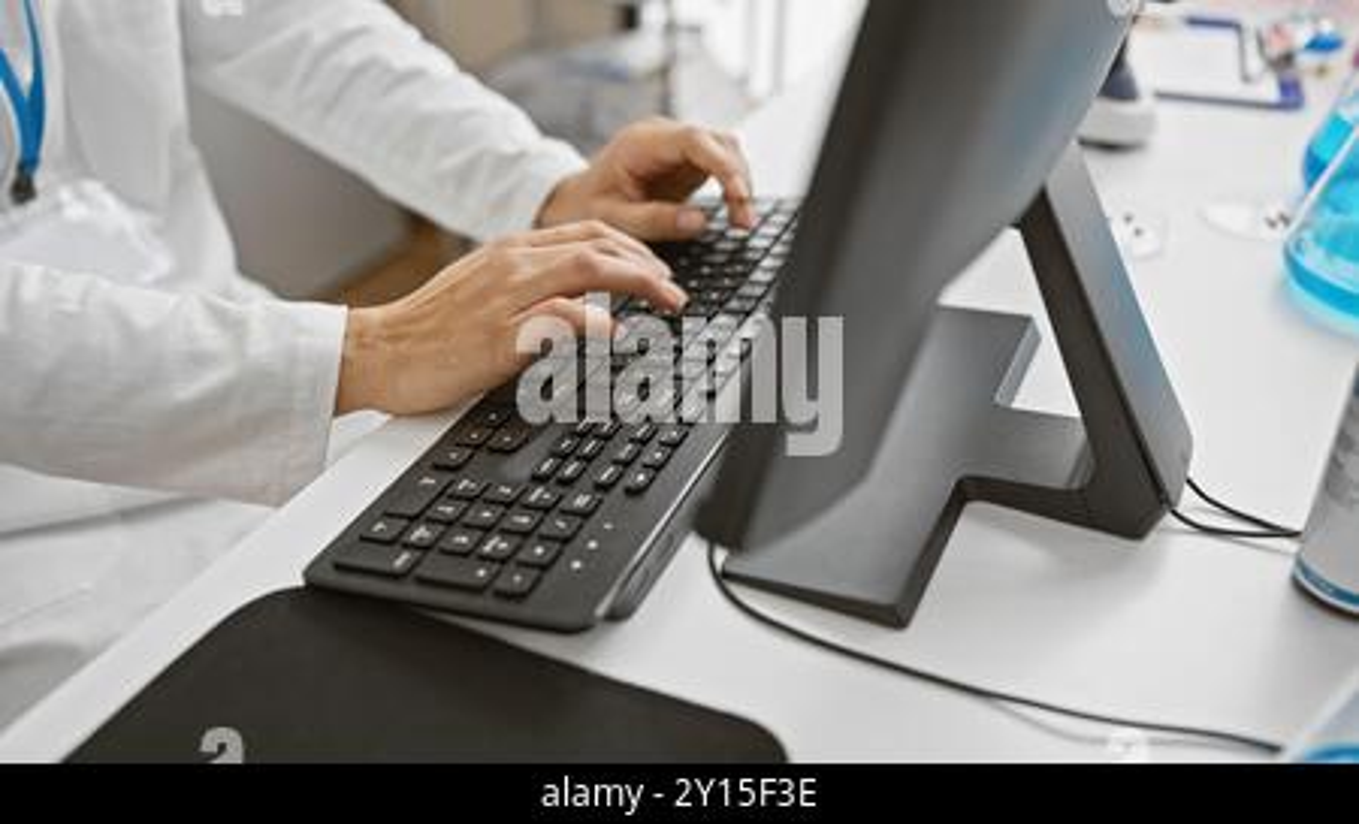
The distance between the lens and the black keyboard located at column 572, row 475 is 61.4 cm.
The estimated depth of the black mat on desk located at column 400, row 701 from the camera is 54.7 cm.
